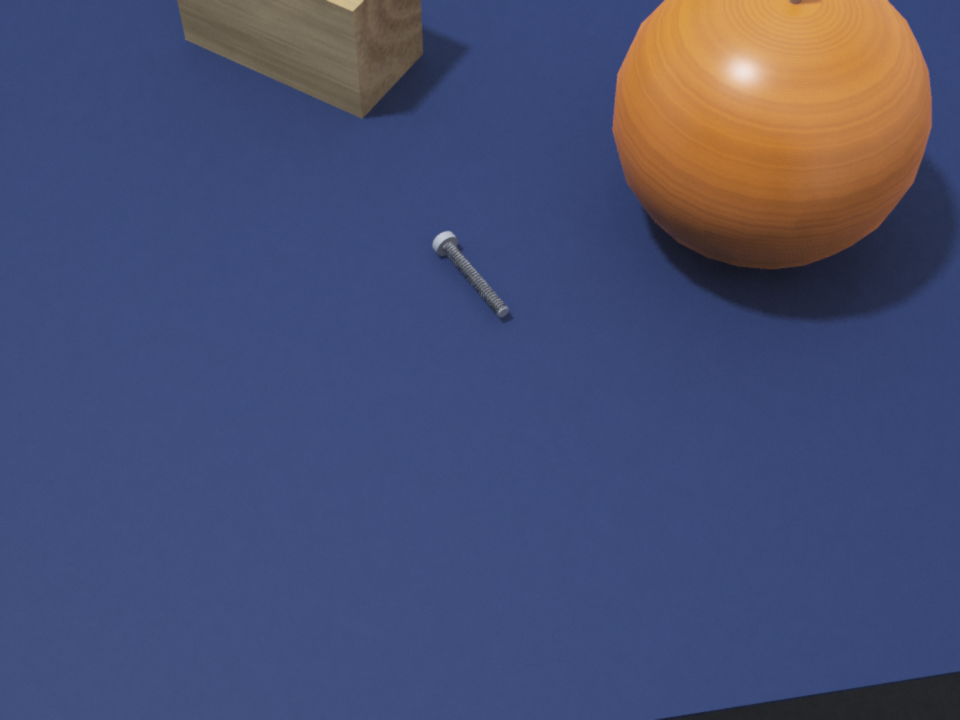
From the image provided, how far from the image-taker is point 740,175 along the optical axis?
282 millimetres

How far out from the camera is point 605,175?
341mm

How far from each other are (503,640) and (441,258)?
9.6 cm

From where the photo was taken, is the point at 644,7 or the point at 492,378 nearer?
the point at 492,378

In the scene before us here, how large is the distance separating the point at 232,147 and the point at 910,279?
16.4 cm

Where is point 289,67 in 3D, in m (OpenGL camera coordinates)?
(-0.047, 0.073, -0.353)

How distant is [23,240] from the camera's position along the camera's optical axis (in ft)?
1.077

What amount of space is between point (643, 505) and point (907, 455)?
57 mm

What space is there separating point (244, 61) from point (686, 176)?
13.1cm

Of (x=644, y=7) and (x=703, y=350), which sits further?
(x=644, y=7)

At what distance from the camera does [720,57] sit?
28.1cm

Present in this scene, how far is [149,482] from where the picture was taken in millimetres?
290

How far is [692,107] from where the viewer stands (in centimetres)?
28.3

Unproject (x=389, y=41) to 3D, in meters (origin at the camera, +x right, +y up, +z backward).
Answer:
(-0.022, 0.078, -0.347)

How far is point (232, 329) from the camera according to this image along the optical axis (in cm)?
31.3

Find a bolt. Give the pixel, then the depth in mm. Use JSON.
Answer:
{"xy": [464, 266], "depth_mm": 319}

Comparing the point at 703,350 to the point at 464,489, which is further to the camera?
the point at 703,350

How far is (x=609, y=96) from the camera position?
0.357 metres
